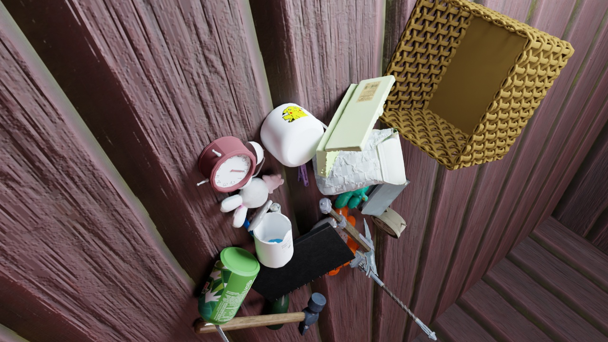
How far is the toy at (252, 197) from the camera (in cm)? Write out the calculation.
Opposite edges: (281, 175), (232, 224)
Physical size ≈ 12.4 cm
Size in pixels = sqrt((281 - 232)^2 + (224 - 175)^2) = 69 px
Focal length ≈ 440 px
Depth = focal length * physical size / size in pixels = 440 * 12.4 / 69 = 79.1 cm
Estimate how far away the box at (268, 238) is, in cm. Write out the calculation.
Opposite edges: (267, 202), (286, 264)
Physical size ≈ 12.7 cm
Size in pixels = sqrt((286 - 267)^2 + (264 - 202)^2) = 65 px
Depth = focal length * physical size / size in pixels = 440 * 12.7 / 65 = 86.0 cm
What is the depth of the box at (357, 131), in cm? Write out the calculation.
Opposite edges: (378, 77), (324, 177)
Physical size ≈ 19.5 cm
Size in pixels = sqrt((378 - 324)^2 + (177 - 77)^2) = 114 px
Depth = focal length * physical size / size in pixels = 440 * 19.5 / 114 = 75.3 cm
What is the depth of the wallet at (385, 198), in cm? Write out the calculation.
Opposite edges: (407, 179), (375, 216)
Physical size ≈ 12.3 cm
Size in pixels = sqrt((407 - 375)^2 + (216 - 179)^2) = 49 px
Depth = focal length * physical size / size in pixels = 440 * 12.3 / 49 = 110.4 cm
